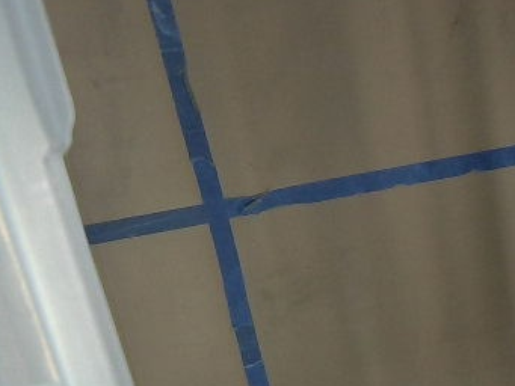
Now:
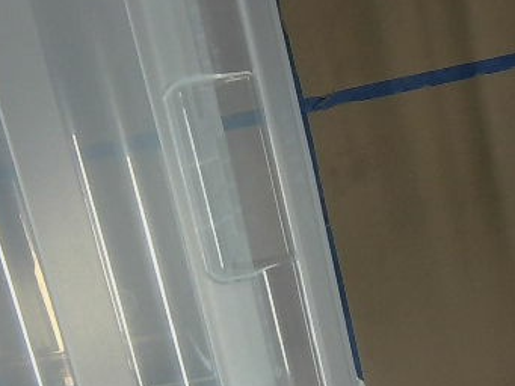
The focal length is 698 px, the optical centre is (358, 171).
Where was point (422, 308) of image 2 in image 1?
out of view
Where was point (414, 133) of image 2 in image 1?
[381, 247]
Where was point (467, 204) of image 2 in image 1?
[450, 338]
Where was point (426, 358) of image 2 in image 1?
out of view
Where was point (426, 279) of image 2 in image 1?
out of view
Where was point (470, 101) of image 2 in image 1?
[461, 207]
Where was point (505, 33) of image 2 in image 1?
out of view
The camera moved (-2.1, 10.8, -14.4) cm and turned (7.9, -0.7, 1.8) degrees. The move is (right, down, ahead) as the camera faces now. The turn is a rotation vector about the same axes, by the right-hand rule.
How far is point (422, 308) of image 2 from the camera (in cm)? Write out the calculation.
Same point in image 1: out of view, so can't triangulate
Estimated depth ≈ 49.2 cm
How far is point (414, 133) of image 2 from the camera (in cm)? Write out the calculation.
Same point in image 1: (381, 247)
Lens distortion: small
Corrected for the turn = (381, 247) rotated by (-7.9, 0.7, -1.8) degrees = (394, 346)
Disparity in y = 346 - 133 = 213 px
Pixels from centre = 346 - 171 = 175 px
Depth = (focal length · move down - pixels from centre · move ahead) / disparity = (698 · 10.8 - 175 · (-14.4)) / 213 = (7538.4 - (-2520)) / 213 = 10058.4 / 213 = 47.2 cm
